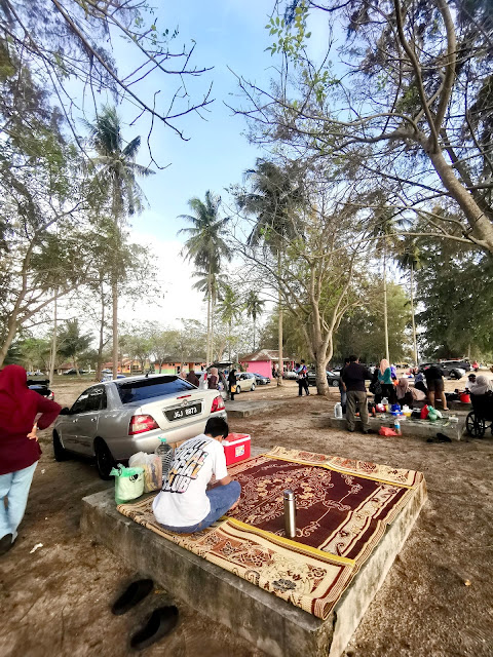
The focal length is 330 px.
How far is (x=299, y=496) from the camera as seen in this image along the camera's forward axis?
3568mm

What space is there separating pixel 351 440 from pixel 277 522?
4.42 meters

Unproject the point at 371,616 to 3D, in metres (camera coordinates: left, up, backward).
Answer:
(-0.83, -1.92, -2.17)

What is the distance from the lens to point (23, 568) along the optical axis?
296cm

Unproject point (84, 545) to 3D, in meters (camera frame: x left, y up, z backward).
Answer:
(1.63, -2.18, -3.28)

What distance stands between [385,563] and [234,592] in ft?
4.20

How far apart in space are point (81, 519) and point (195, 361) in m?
40.6

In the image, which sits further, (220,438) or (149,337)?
(149,337)

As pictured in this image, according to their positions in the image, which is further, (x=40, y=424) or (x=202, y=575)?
(x=40, y=424)

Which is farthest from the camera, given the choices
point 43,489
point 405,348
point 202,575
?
point 405,348

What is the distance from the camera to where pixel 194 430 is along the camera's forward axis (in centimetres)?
486

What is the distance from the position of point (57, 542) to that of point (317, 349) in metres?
14.2

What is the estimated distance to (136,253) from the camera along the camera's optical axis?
1509 centimetres

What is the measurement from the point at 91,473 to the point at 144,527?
10.3 feet

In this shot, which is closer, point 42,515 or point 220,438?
point 220,438

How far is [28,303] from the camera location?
449 inches

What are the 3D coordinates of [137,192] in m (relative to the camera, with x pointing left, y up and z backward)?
(7.99, 9.95, -23.83)

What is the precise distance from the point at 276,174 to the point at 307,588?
8274mm

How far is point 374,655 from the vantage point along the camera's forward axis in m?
1.89

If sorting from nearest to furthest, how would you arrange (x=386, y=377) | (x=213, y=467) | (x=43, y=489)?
(x=213, y=467) < (x=43, y=489) < (x=386, y=377)

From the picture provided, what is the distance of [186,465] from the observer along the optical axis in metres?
2.70

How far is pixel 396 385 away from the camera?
10023mm

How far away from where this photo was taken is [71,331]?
46.8m
